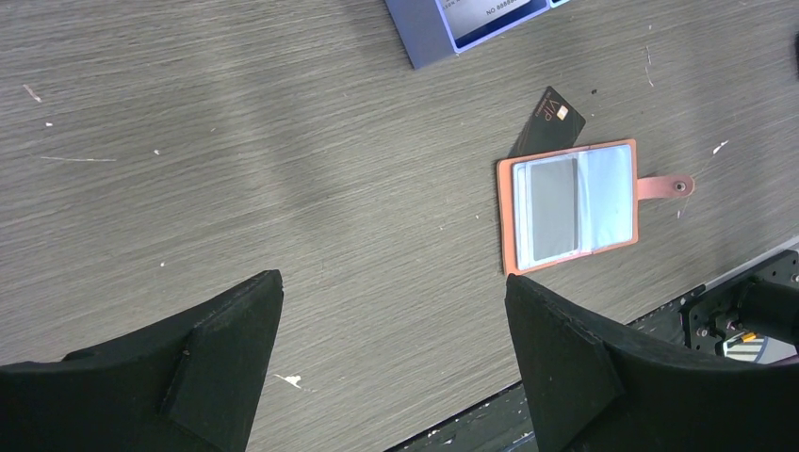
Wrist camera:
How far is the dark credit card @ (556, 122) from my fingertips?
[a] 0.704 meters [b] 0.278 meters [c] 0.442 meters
b

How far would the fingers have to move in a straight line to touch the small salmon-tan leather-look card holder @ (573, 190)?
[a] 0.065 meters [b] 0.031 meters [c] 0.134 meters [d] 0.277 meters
d

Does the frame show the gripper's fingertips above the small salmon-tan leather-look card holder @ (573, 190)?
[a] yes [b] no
b

